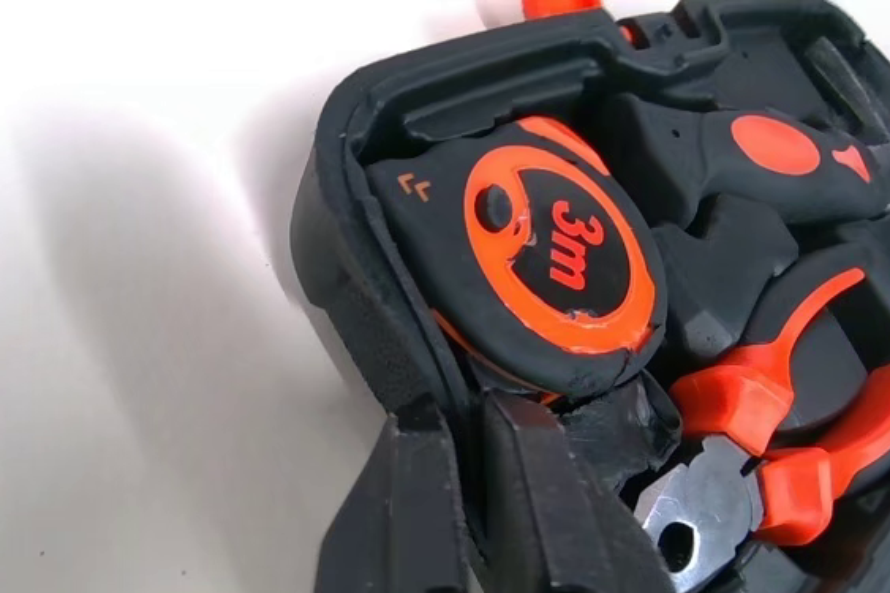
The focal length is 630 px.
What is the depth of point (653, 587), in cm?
6.2
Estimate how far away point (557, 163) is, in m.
0.124
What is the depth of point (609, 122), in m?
0.141
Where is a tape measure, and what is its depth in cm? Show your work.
Position in the image: (531, 256)
Opposite edges: (470, 140), (604, 391)
Apparent size = √((604 - 470)² + (391 - 140)²) = 285 px
True size ≈ 5.3 cm
Depth = focal length × true size / apparent size = 630 × 5.3 / 285 = 11.7 cm
